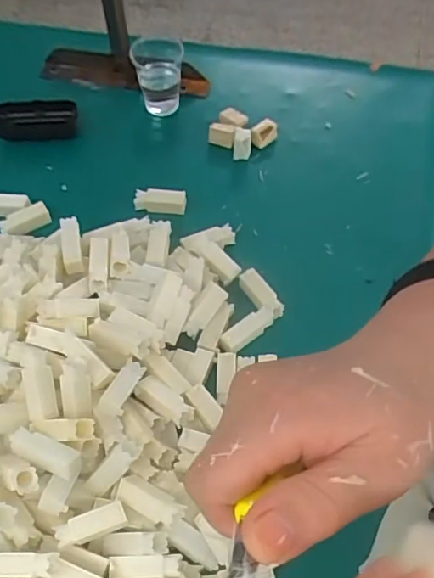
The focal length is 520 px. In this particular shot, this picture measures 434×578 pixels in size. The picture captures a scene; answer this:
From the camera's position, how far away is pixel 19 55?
82.8 cm

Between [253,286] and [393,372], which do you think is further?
[253,286]

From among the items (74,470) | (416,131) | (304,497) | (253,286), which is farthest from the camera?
(416,131)

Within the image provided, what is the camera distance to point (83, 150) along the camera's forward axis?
748 mm

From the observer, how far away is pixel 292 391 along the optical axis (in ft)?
0.56

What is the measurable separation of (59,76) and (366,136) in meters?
0.43

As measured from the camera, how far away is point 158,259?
60.7 centimetres

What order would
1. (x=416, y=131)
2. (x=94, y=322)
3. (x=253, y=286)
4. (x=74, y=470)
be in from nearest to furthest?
(x=74, y=470) < (x=94, y=322) < (x=253, y=286) < (x=416, y=131)

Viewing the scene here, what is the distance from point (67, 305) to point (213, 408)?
17.9 cm

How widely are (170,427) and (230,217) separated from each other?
292 millimetres

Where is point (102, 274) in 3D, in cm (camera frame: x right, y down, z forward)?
(-12.3, -0.9, 56.7)

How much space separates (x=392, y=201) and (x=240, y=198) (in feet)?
0.61

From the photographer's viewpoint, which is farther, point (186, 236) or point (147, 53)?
point (147, 53)

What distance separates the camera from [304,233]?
2.166ft

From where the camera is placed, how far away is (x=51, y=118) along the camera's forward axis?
771 mm

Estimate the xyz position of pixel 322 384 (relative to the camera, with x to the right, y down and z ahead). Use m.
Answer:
(0.036, 0.034, 0.175)

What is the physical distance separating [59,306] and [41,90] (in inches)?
16.08

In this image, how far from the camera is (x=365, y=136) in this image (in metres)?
0.73

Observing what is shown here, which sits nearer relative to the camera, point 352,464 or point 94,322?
point 352,464

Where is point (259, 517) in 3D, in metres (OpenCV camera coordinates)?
(0.012, 0.067, 0.140)

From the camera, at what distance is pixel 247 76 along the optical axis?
31.71 inches

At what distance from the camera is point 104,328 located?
51.3 centimetres

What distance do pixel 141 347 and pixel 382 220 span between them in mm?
349
